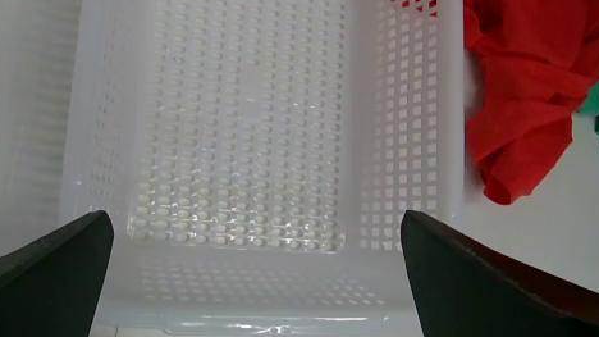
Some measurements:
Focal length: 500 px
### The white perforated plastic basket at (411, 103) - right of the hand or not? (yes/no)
yes

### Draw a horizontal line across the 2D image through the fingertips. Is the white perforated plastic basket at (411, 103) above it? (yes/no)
Yes.

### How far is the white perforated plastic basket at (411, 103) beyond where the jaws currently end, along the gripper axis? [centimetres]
20.2 cm.

